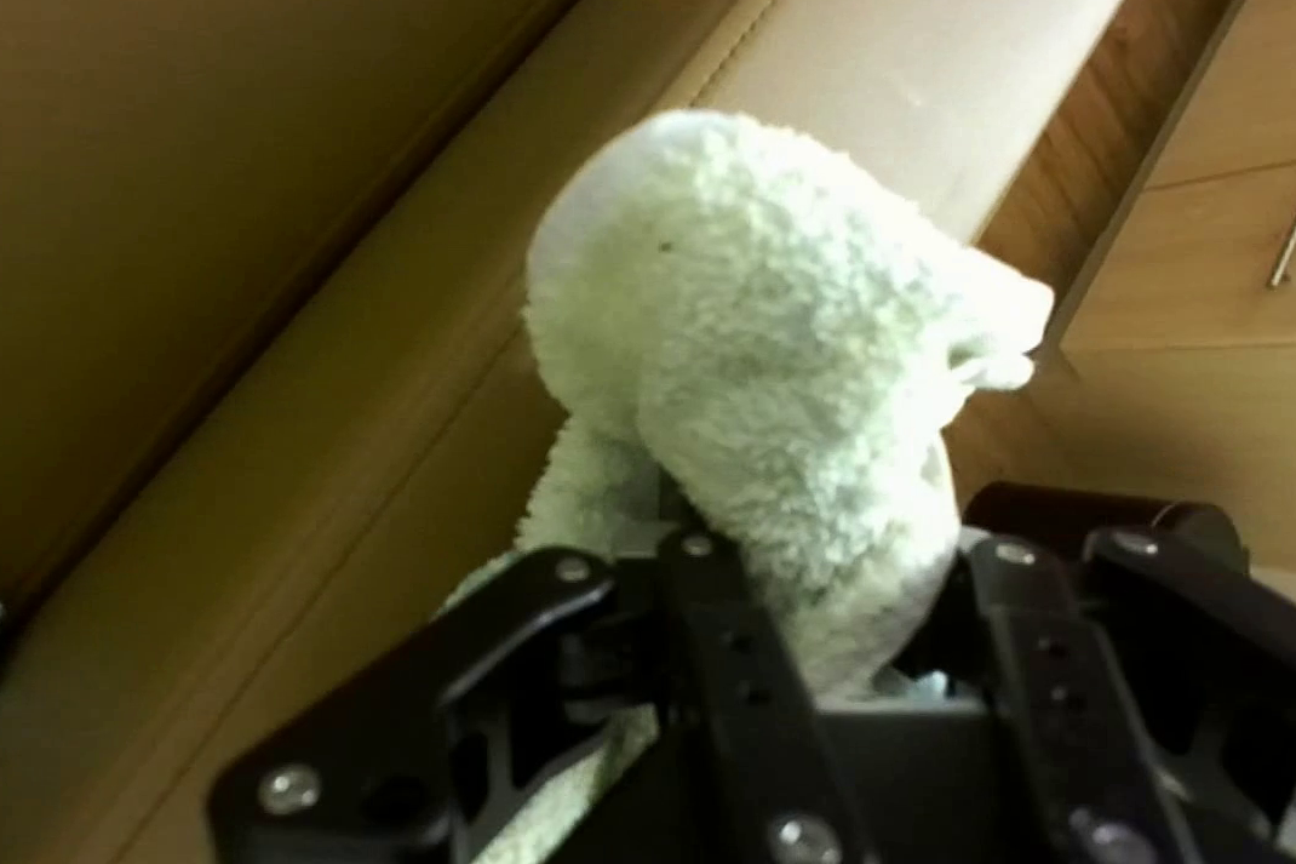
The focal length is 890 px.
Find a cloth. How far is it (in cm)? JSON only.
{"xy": [774, 328], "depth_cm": 12.5}
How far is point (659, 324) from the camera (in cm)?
13.1
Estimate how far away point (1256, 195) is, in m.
1.17
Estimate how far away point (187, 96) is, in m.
0.36
